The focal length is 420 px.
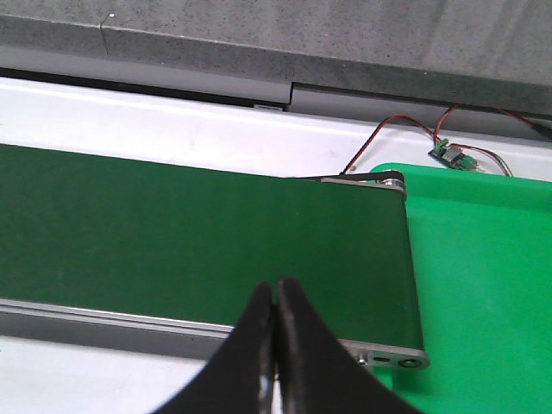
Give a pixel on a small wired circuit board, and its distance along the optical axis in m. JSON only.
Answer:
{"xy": [454, 154], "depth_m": 0.514}

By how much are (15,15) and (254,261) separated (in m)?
0.416

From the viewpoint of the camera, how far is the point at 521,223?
0.461 metres

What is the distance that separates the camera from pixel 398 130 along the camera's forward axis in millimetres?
554

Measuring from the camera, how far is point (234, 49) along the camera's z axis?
48.9cm

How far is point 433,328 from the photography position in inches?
14.74

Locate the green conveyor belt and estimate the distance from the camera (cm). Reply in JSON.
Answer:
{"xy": [191, 242], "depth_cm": 33.8}

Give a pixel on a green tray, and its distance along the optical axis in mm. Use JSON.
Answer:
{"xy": [483, 285], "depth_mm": 407}

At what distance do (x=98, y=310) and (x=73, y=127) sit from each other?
296 mm

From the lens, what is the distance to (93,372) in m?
0.334

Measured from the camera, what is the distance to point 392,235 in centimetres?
35.7

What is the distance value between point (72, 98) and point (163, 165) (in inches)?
9.55

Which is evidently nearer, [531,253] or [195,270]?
[195,270]

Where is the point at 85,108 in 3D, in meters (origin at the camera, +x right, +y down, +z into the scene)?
(-0.236, -0.112, 0.538)

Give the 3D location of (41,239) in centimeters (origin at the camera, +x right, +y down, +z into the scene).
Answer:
(-17.8, 3.3, 33.0)

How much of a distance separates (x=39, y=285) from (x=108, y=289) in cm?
4.8

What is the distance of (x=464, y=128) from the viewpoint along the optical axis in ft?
1.838

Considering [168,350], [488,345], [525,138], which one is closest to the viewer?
[168,350]

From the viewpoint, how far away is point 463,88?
49.4 cm

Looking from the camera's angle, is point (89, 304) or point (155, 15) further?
point (155, 15)
